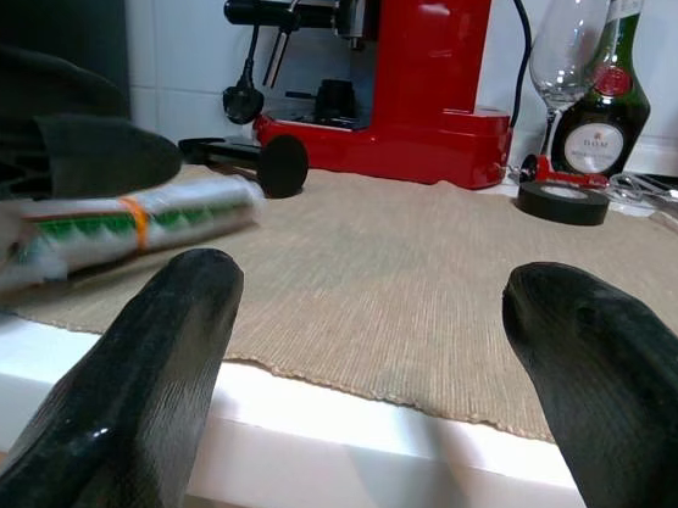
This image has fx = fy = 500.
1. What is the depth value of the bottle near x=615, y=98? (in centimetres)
The camera is 51.5 cm from the bottle near x=615, y=98.
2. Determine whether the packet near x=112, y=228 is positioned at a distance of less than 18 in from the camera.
yes
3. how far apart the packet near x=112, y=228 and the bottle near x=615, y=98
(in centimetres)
51.6 cm or so.
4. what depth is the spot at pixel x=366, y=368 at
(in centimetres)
Roughly 17.2 cm.
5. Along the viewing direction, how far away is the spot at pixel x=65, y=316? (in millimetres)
I'd say 182 mm.
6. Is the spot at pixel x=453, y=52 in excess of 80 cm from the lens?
no
